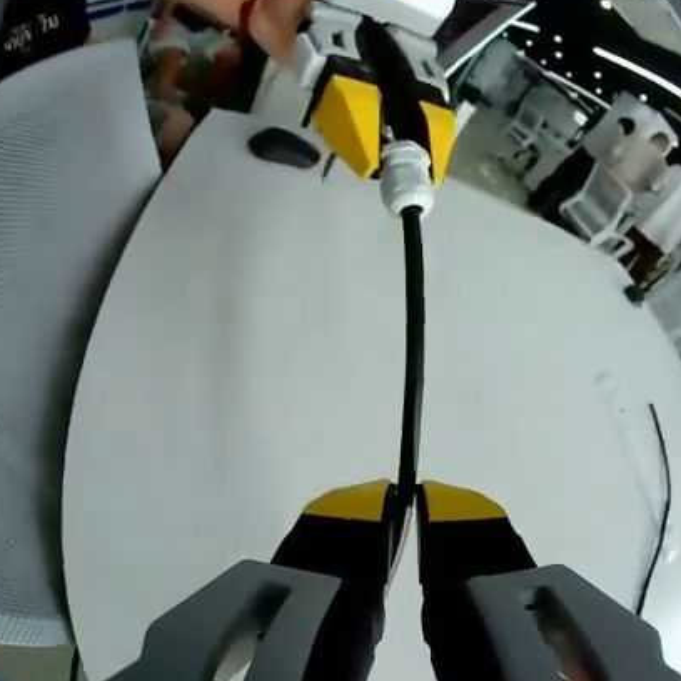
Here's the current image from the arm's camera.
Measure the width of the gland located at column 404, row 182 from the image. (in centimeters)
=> 1.8 centimeters
